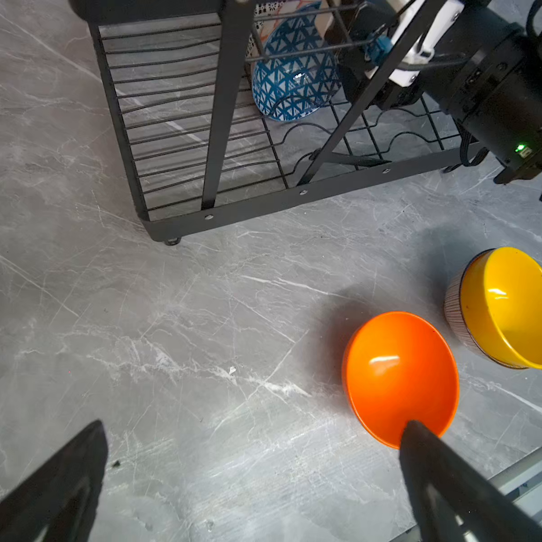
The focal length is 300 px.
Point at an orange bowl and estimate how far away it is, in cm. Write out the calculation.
Position in the image: (400, 375)
Edge pixels: (346, 393), (455, 362)
Apparent size = √((455 − 346)² + (393 − 362)²) = 113 px
True size ≈ 10.7 cm
Depth = focal length × true size / apparent size = 300 × 10.7 / 113 = 28.4 cm
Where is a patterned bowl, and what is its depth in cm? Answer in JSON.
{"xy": [295, 83], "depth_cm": 36.1}
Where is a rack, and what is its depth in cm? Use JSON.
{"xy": [219, 166], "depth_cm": 20.8}
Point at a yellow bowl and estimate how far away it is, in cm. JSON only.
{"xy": [511, 303], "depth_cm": 33.1}
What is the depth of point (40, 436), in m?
0.27
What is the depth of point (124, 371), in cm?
28.7
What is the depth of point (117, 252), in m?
0.31
